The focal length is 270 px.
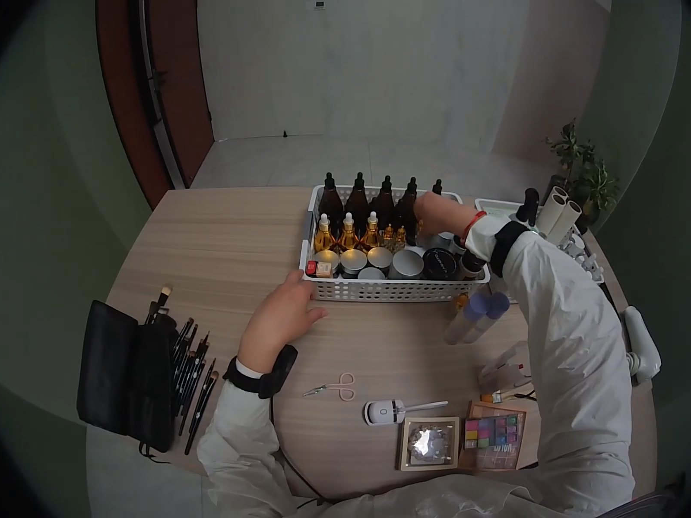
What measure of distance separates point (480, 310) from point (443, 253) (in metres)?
0.146

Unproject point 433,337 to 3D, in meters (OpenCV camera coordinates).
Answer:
(0.153, 0.141, 0.438)

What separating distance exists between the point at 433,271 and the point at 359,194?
0.223 metres

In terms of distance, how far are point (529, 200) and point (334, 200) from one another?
38.9 centimetres

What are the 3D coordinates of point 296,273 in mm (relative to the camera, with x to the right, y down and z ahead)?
(-72, 21, 382)

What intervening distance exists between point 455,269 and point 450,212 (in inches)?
5.24

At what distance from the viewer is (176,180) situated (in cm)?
176.0

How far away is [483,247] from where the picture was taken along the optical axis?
29.5 centimetres

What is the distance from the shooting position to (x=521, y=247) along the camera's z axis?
250mm

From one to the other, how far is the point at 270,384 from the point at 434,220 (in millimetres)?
310

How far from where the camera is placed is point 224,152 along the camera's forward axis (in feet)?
7.022

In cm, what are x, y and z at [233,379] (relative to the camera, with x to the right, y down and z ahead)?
(-12.9, 13.9, 26.4)

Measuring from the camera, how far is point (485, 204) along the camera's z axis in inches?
21.76

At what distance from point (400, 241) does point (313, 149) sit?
2045mm

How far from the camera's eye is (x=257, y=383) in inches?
10.40

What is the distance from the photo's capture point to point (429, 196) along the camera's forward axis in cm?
39.7

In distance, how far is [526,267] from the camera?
0.237 m

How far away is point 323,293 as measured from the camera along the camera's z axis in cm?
46.6
